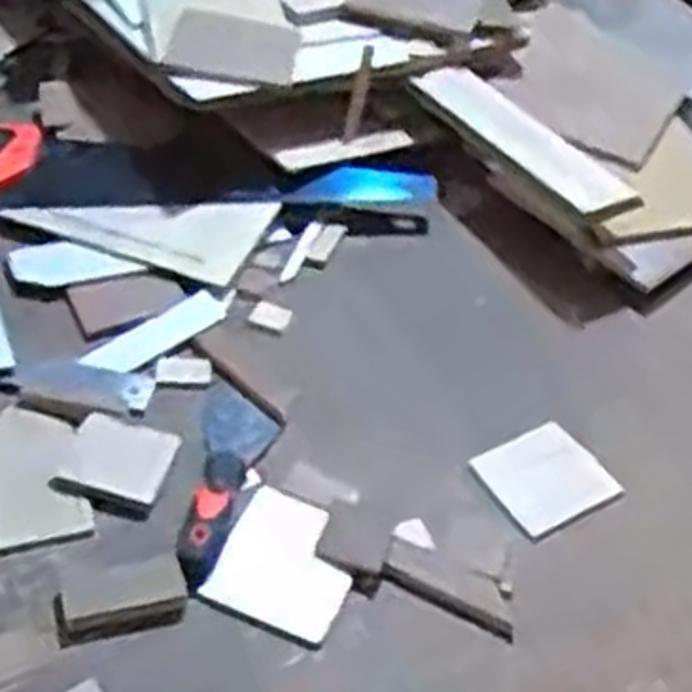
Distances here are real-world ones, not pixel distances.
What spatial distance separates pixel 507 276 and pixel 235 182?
27.4cm

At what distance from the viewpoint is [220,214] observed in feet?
3.746

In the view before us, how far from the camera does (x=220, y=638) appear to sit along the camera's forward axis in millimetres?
856

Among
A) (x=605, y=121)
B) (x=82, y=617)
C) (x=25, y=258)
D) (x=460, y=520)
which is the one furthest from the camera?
(x=605, y=121)

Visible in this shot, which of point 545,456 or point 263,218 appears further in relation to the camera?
point 263,218

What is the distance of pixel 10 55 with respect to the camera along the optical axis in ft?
4.225

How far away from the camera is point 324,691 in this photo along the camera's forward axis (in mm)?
844

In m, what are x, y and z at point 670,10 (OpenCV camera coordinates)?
(0.396, -0.411, 1.534)

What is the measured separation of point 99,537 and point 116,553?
17mm

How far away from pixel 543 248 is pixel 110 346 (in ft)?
1.430

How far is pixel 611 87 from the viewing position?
1346mm

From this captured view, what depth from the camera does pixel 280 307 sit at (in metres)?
1.081

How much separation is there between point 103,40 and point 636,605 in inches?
29.38

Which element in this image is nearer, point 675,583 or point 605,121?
point 675,583

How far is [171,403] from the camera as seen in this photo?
0.998 metres

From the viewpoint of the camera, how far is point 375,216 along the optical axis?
1190 mm

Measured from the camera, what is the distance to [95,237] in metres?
1.116

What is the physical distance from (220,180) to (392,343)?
220 mm

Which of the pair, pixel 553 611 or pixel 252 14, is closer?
pixel 553 611

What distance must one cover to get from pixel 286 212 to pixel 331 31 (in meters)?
0.194

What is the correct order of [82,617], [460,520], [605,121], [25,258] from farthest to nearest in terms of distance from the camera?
[605,121]
[25,258]
[460,520]
[82,617]

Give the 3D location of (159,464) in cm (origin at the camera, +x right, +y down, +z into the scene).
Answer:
(-14.4, 9.1, 95.3)

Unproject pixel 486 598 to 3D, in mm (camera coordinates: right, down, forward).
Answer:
(101, 181, 911)
